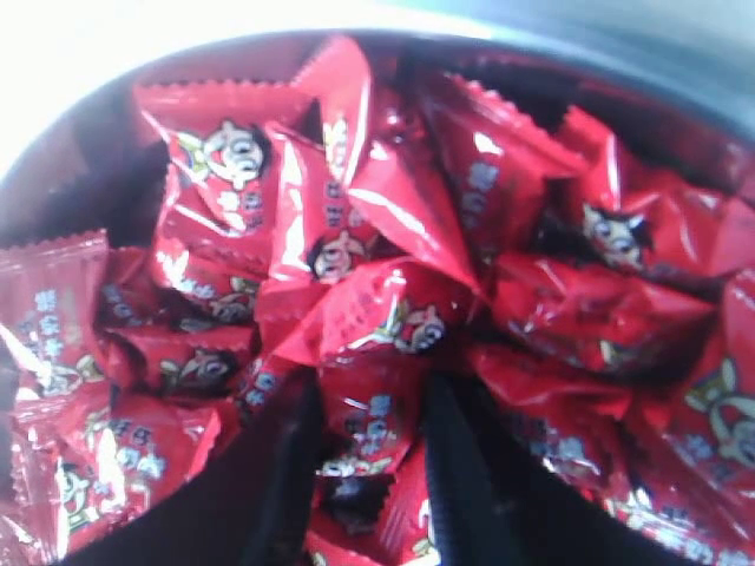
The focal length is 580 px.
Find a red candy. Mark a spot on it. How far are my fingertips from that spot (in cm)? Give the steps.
Where the fingertips would meet: pixel (372, 412), depth ≈ 12.0 cm
Red candy: pixel (604, 321), depth ≈ 9.2 cm
Forward = object depth − fingertip depth = 9.2 − 12.0 = -2.8 cm
Right of the fingertips ≈ 3.7 cm
Down from the fingertips ≈ -2.2 cm
Total distance = √(forward² + right² + down²) = √((-2.8)² + 3.7² + (-2.2)²) = 5.1 cm
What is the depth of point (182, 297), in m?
0.133
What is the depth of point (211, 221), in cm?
11.8
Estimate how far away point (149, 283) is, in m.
0.135
